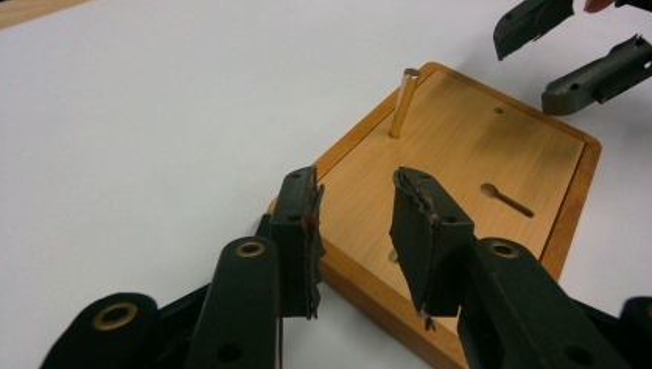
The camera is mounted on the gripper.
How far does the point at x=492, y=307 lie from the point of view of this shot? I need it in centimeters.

6.2 cm.

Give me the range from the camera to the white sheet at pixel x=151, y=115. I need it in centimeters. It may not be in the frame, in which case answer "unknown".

21.4 cm.

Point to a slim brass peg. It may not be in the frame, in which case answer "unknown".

x=403, y=105

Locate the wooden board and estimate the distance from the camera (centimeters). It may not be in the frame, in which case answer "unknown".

x=476, y=154, 18.8 cm

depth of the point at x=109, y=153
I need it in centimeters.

19.4 cm.

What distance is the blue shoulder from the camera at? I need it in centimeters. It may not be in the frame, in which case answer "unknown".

unknown

